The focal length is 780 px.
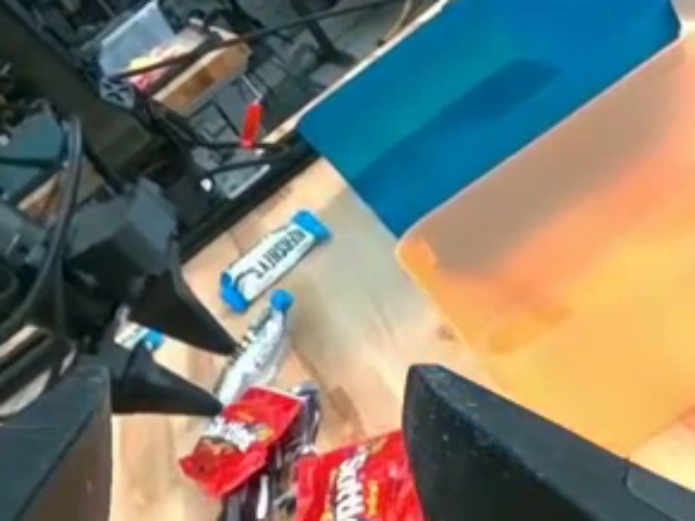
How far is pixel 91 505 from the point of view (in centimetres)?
8.3

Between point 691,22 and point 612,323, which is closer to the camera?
point 612,323

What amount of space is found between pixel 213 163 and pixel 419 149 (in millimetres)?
236

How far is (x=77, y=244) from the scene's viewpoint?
40.4cm

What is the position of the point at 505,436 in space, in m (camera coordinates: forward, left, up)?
(0.088, -0.016, -0.019)

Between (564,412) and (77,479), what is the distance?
0.767 feet

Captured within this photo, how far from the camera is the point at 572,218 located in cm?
39.1

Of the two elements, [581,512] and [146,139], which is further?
[146,139]

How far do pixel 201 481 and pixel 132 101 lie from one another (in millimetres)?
396

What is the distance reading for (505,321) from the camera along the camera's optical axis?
15.59 inches

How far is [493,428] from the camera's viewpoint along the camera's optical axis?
8.9cm

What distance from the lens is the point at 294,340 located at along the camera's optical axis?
50.2 centimetres

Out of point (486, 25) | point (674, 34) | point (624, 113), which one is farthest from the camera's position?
point (486, 25)

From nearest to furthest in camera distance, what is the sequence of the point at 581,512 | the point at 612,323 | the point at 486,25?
1. the point at 581,512
2. the point at 612,323
3. the point at 486,25

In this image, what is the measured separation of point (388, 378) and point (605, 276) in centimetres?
11.5

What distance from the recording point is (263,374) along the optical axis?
0.488 metres

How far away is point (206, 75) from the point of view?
5.597 ft

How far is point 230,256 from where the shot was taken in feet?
2.260

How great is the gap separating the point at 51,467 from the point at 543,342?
21.9 centimetres

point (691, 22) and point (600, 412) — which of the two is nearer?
point (600, 412)

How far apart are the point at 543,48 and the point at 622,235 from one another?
251 mm

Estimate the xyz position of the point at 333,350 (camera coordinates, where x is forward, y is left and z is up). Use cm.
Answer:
(46.8, 1.0, -5.3)

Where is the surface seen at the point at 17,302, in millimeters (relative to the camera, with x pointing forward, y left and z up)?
(389, 174, -22)
